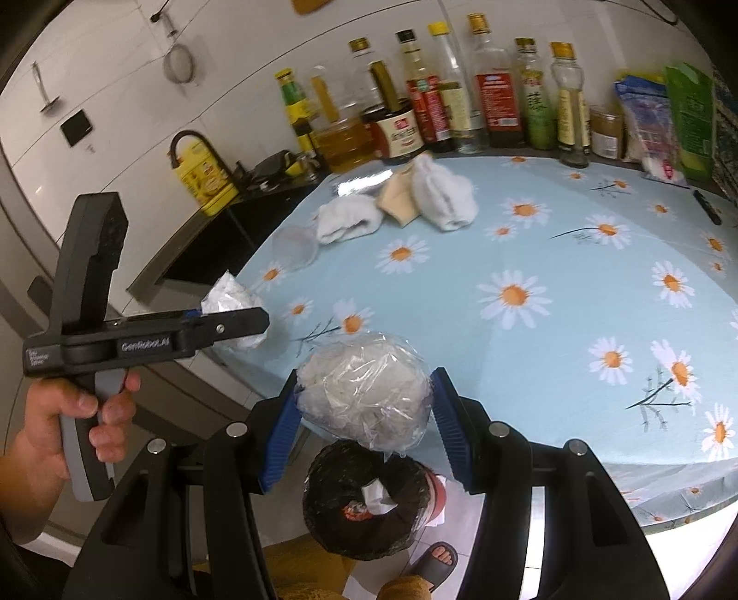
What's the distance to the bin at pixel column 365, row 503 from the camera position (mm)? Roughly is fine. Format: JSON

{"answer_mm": 509}

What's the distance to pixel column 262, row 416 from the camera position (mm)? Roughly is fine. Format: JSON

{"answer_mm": 85}

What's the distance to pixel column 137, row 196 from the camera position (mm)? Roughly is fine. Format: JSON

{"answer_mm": 570}

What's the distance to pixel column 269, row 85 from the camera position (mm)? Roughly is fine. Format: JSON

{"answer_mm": 514}

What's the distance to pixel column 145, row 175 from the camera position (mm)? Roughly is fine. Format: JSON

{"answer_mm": 570}

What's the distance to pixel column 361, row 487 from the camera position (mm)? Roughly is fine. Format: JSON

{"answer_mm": 551}

